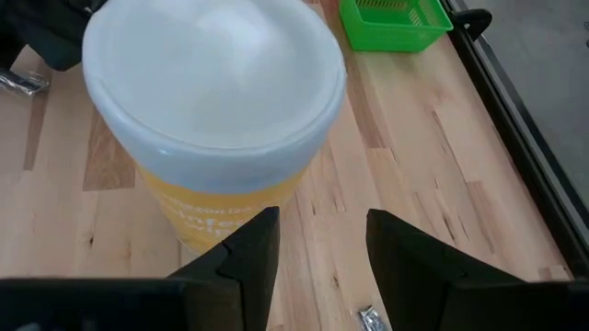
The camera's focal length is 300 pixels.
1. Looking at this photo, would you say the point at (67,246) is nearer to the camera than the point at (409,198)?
Yes
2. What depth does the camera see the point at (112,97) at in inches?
Around 4.0 in
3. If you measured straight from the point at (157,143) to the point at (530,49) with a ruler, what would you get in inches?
Around 112.4 in
